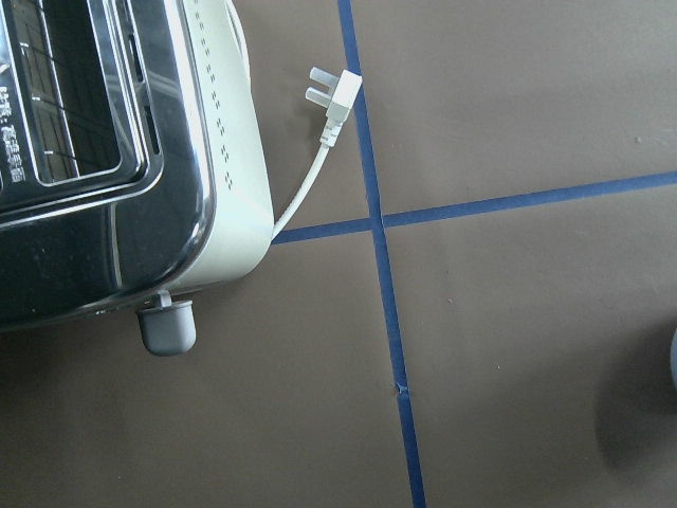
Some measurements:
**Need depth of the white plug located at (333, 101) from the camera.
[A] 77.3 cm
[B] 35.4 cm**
[B]

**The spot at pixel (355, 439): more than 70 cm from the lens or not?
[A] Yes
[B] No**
[B]

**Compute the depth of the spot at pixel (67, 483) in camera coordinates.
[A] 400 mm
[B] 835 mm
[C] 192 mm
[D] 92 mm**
[A]

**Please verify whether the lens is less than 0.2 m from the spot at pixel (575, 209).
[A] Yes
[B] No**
[B]

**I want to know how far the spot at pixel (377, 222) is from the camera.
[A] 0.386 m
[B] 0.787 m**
[A]

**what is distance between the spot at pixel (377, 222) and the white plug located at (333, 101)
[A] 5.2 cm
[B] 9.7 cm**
[B]

